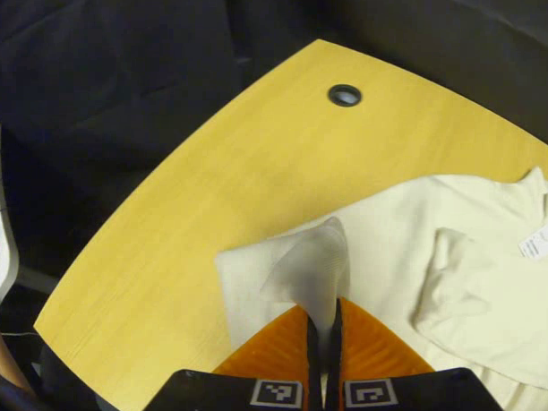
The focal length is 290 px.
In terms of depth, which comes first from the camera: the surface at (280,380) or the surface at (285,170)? It looks like the surface at (280,380) is nearer.
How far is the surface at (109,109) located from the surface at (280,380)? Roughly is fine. Around 762 millimeters, point to point.
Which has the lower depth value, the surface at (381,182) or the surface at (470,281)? The surface at (470,281) sits closer.
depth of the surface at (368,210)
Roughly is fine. That's 303 millimeters.
